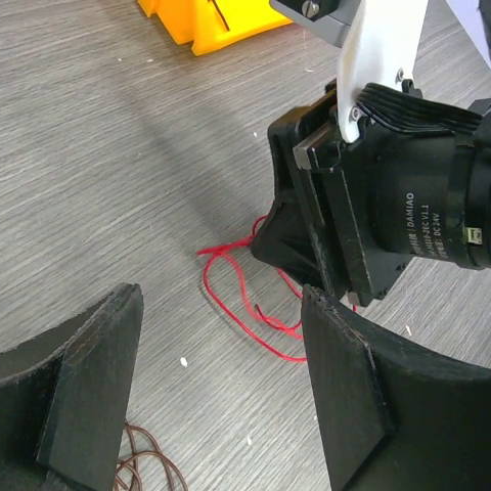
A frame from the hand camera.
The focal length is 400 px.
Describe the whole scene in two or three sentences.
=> Two dark gripper fingers reach in from the bottom of the view over a grey, wood-grain surface, where a tangled red cord lies. Another black robotic gripper comes in from the right, with its tip at the red cord. Part of a yellow object is at the top, and some brown cord lies near the bottom left.
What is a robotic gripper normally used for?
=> It is used for grasping, holding and moving objects.
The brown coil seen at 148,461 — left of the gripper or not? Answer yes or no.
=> yes
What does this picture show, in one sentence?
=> It shows two robot grippers near a loose red cord on a grey wood-grain surface, with a yellow object and a brown cord at the edges.
